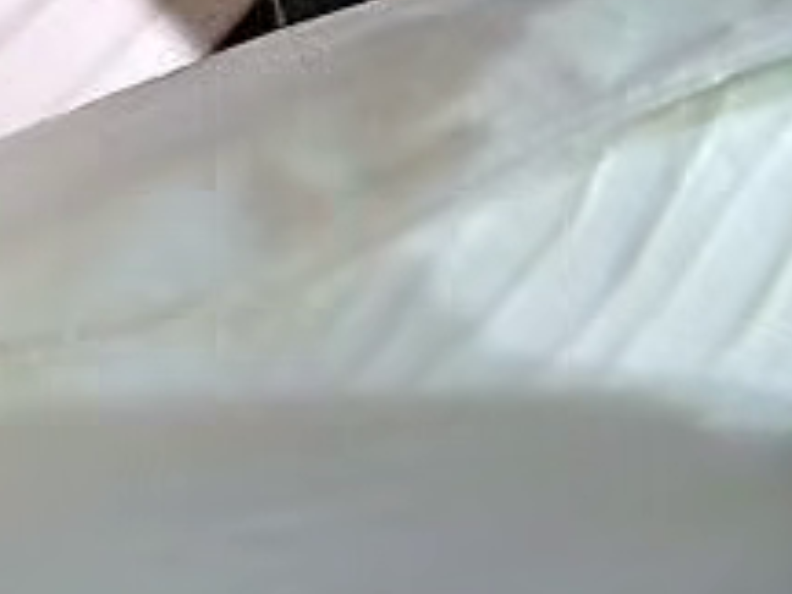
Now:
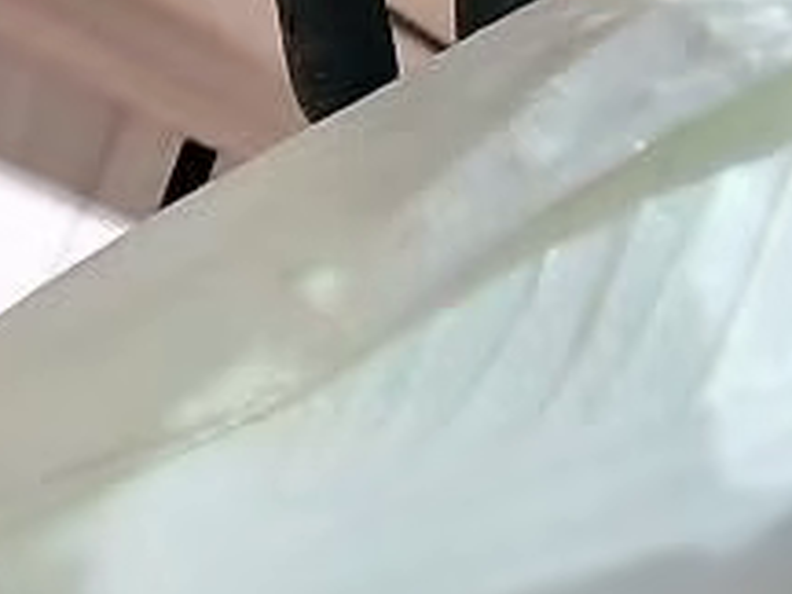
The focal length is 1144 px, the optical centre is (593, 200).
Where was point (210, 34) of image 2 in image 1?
out of view
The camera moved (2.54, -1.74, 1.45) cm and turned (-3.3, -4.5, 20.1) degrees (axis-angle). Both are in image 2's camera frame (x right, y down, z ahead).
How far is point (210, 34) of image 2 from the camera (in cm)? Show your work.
Same point in image 1: out of view, so can't triangulate
Estimated depth ≈ 40.9 cm
